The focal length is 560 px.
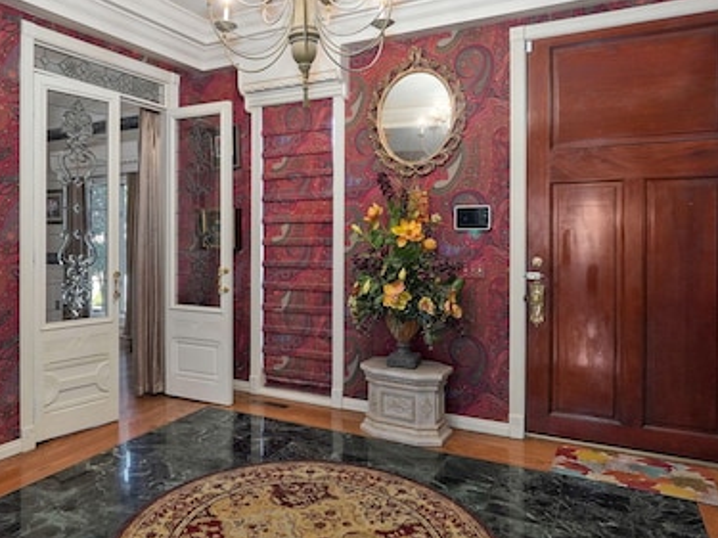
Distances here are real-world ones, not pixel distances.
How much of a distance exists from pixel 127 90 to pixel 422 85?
2.14 m

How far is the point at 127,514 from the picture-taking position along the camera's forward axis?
8.39ft

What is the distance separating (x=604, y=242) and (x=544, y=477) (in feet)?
4.59

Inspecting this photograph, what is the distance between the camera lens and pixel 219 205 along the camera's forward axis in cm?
432

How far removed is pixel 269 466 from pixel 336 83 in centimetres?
264

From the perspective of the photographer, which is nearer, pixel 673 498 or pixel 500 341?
pixel 673 498

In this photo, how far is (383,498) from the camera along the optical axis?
2820 mm

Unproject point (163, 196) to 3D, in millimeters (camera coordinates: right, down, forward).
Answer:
(-1613, -600, 4440)

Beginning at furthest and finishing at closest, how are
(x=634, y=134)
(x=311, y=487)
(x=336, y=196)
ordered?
(x=336, y=196) > (x=634, y=134) > (x=311, y=487)

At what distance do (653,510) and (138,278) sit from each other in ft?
12.4

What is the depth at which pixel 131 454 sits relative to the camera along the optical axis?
10.6ft

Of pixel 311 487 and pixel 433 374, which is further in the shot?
pixel 433 374

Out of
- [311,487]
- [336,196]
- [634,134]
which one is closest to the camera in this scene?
[311,487]

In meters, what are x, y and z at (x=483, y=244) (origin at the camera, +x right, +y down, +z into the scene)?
(0.79, -0.17, 3.79)

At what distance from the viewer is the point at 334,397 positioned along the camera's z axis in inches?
168

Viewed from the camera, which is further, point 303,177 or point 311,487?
point 303,177

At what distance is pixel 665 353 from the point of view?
137 inches

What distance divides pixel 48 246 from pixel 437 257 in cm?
255

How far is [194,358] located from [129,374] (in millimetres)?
1131

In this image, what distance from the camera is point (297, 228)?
434 cm

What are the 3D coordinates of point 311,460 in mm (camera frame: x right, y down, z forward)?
(-288, 1087, 3263)

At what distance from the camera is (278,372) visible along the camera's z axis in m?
4.47

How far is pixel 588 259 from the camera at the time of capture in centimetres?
358
